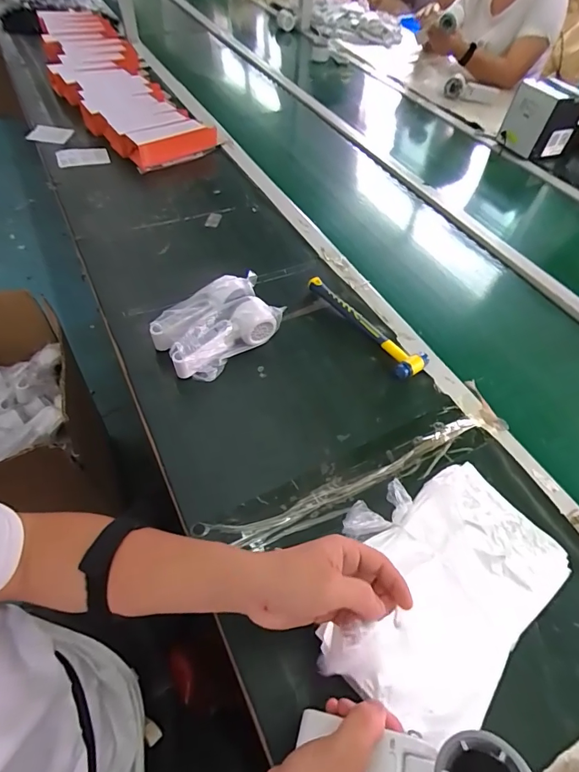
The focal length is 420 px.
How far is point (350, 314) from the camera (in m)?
0.67
